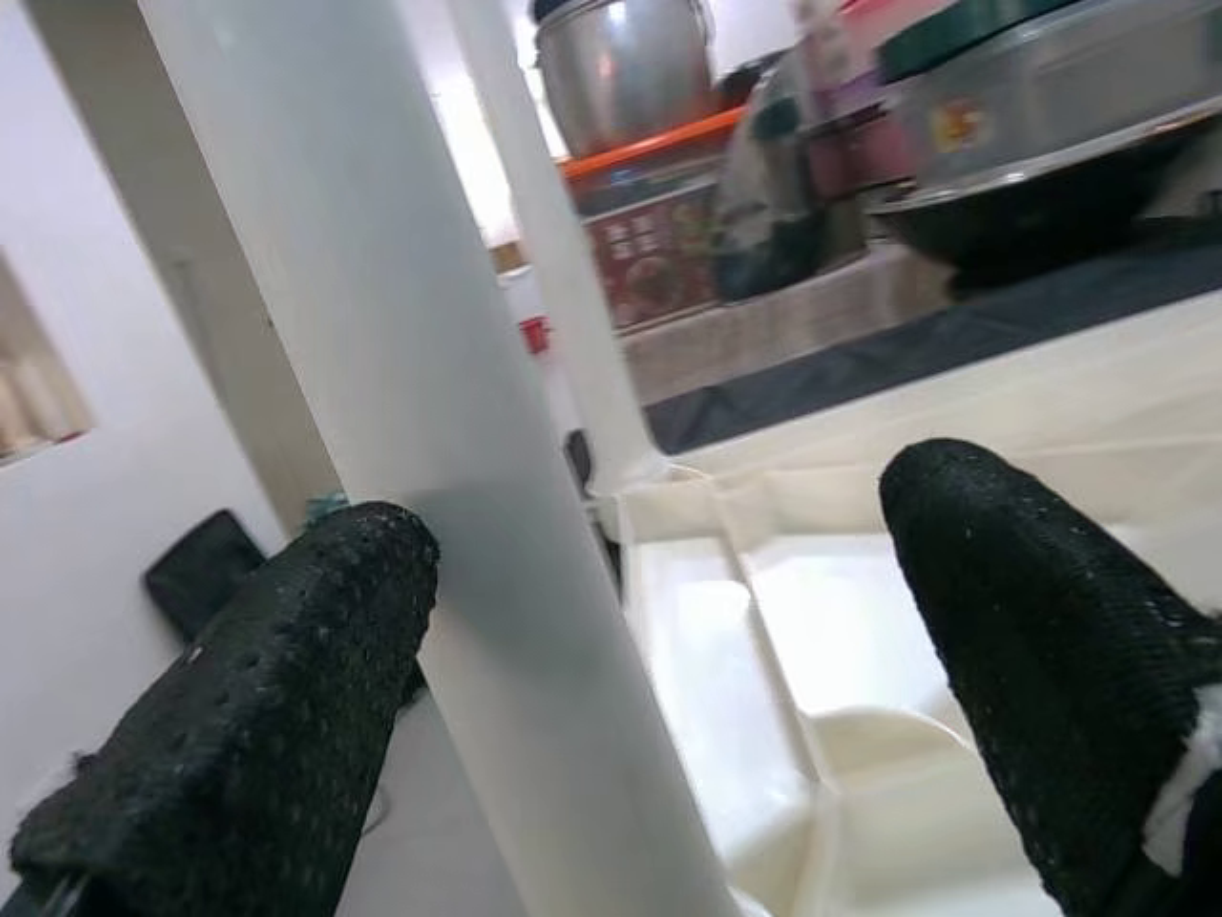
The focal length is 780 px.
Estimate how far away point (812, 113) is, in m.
1.173
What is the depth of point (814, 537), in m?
0.379
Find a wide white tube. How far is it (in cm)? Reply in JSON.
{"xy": [302, 90], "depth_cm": 9.7}
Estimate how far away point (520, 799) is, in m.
0.117
